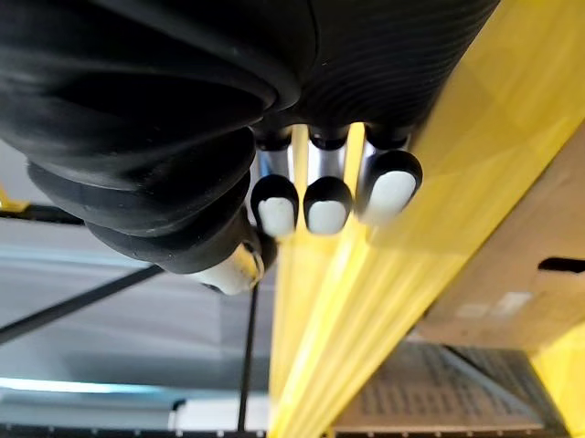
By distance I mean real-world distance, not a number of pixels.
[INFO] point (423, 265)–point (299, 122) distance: 13.0cm
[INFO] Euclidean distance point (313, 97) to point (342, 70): 1.1cm
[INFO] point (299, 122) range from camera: 9.2cm
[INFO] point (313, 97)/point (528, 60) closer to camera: point (313, 97)
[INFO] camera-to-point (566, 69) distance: 10.9cm
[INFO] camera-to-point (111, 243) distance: 6.7cm
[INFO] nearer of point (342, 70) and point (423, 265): point (342, 70)
